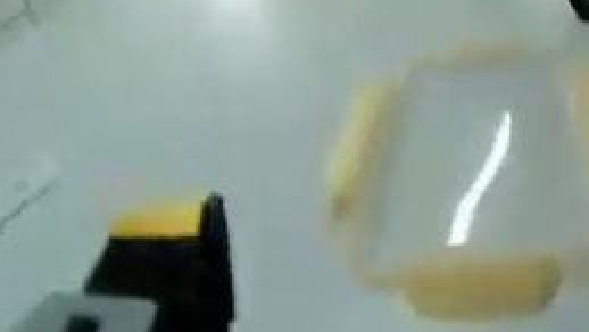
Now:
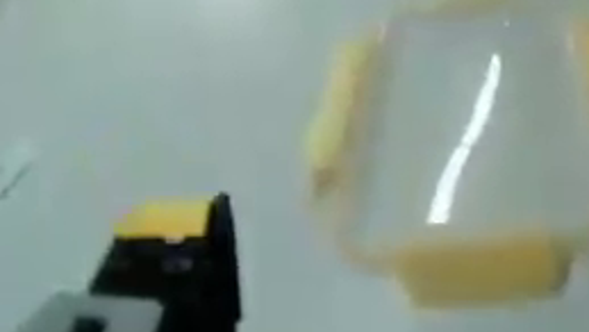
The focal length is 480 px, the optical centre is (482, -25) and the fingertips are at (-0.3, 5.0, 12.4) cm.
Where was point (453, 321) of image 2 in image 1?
out of view
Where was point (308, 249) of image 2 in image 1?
[323, 267]
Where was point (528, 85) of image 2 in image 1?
[532, 130]
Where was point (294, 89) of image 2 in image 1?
[314, 129]
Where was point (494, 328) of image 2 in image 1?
out of view
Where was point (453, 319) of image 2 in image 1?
out of view
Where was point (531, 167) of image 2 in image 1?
[531, 202]
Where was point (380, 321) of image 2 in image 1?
out of view
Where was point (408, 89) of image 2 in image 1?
[423, 132]
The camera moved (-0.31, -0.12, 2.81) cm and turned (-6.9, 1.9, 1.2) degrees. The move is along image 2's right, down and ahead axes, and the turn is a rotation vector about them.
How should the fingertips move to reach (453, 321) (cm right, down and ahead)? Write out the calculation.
Same point in image 1: out of view, so can't triangulate
Estimated depth: about 14.5 cm
Right of the camera: about -1.1 cm
Down from the camera: about 12.9 cm
Offset = (right, down, depth) - fingertips = (-1.1, 12.9, 14.5) - (-0.3, 5.0, 12.4) = (-0.8, 7.9, 2.1) cm
If I closed now, would that point be between the fingertips? no
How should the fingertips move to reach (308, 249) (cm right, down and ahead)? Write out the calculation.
Same point in image 1: (323, 267)
Lens distortion: too large to triangulate
Estimated depth: about 17.9 cm
Right of the camera: about -7.8 cm
Down from the camera: about 12.2 cm
Offset = (right, down, depth) - fingertips = (-7.8, 12.2, 17.9) - (-0.3, 5.0, 12.4) = (-7.5, 7.2, 5.5) cm
If I closed now, would that point be between the fingertips? no
